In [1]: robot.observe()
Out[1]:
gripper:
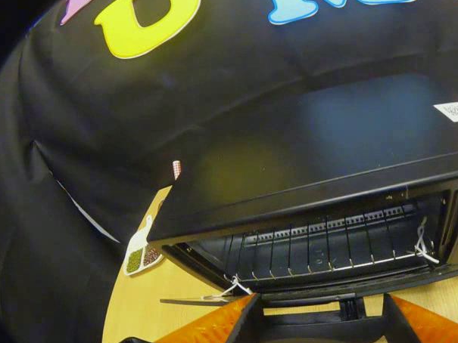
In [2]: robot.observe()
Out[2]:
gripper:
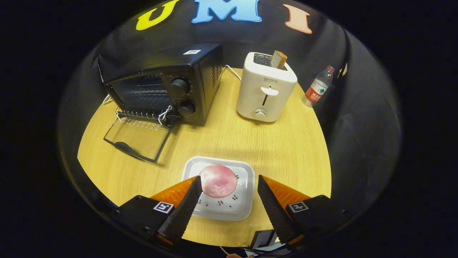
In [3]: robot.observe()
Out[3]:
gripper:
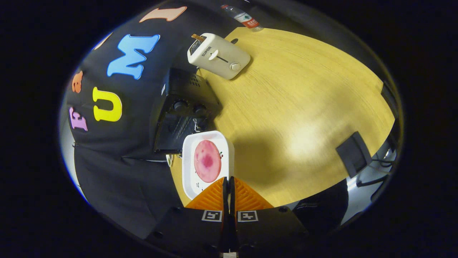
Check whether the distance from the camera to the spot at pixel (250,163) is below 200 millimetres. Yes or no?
No
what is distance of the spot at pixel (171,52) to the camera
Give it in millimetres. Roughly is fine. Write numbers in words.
Four hundred twenty-eight millimetres
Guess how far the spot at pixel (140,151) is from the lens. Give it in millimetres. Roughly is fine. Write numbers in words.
Eight hundred twenty-five millimetres
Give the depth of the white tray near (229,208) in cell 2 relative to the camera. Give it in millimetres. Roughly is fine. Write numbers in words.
One hundred seventy-nine millimetres
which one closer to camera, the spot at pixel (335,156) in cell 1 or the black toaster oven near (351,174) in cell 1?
The black toaster oven near (351,174) in cell 1
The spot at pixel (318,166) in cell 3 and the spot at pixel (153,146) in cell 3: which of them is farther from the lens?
The spot at pixel (153,146) in cell 3
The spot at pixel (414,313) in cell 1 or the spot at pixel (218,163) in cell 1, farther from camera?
The spot at pixel (218,163) in cell 1
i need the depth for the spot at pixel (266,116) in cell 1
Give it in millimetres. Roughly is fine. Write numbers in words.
Three hundred eight millimetres
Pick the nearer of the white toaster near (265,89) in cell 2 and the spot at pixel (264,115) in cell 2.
The white toaster near (265,89) in cell 2
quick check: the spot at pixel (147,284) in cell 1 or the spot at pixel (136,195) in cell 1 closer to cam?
The spot at pixel (147,284) in cell 1
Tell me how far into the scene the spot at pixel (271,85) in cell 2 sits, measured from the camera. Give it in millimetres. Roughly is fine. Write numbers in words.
Two hundred twenty-two millimetres
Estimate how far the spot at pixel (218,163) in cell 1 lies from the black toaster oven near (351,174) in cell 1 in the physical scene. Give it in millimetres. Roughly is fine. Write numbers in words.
One hundred forty-eight millimetres
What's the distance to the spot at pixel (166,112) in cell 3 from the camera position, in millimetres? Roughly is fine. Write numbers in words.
Two hundred eighty-three millimetres
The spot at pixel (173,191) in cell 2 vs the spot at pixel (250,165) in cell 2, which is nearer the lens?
The spot at pixel (173,191) in cell 2
